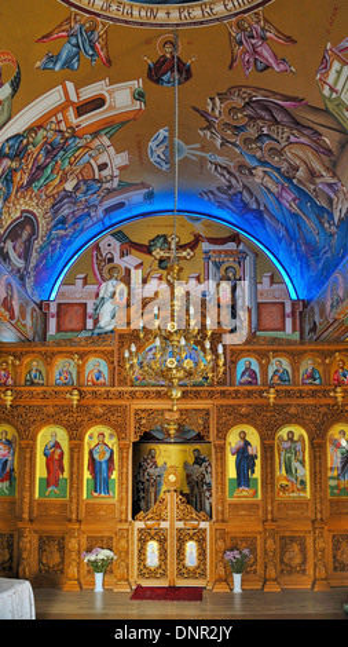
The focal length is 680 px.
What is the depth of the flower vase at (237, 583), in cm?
1203.9
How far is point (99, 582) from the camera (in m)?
11.977
